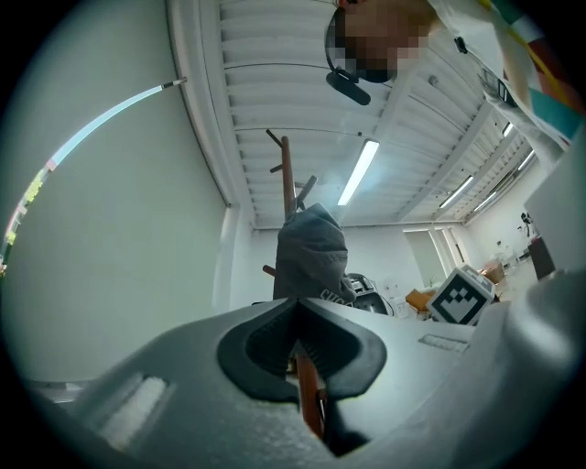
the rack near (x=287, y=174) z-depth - 0.40m
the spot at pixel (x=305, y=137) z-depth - 1.58m
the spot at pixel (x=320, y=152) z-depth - 1.77m
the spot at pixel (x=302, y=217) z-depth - 0.25m
